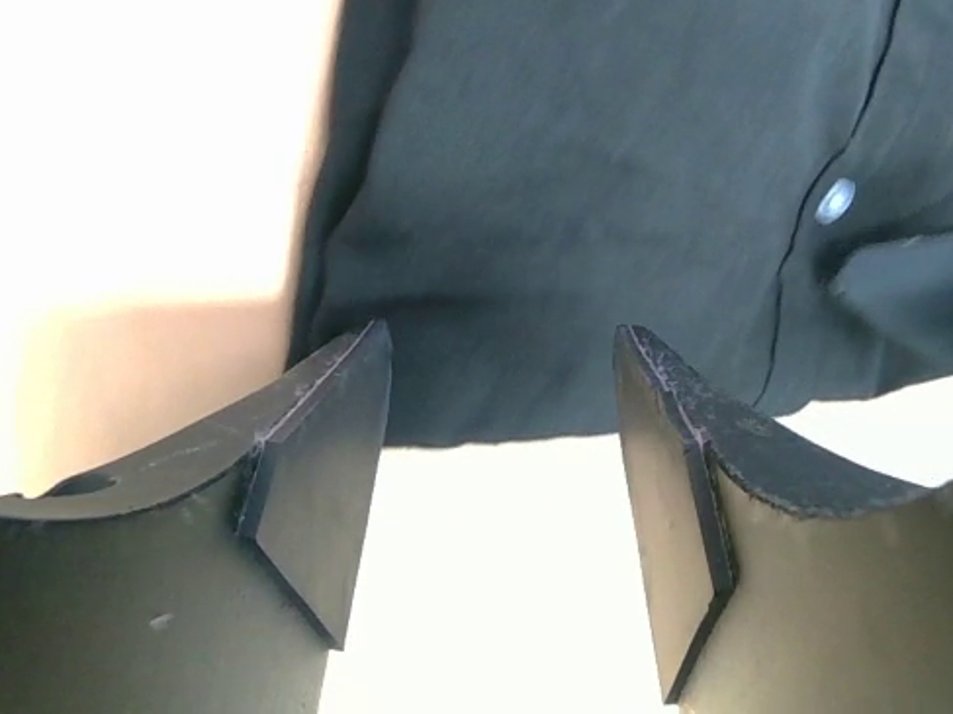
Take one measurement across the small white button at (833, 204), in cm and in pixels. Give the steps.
Actual span ≈ 1.8 cm
Edge pixels: (819, 224), (852, 180)
Span in pixels = √((852 − 819)² + (224 − 180)²) = 55 px
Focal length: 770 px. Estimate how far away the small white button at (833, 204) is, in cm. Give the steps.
Depth = focal length × actual span ÷ span in pixels = 770 × 1.8 ÷ 55 = 25.2 cm
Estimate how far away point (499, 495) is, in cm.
19.1
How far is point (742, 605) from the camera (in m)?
0.064
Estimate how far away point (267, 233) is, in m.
0.138
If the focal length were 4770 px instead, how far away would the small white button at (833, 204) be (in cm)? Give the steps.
Depth = focal length × actual span ÷ span in pixels = 4770 × 1.8 ÷ 55 = 156.1 cm
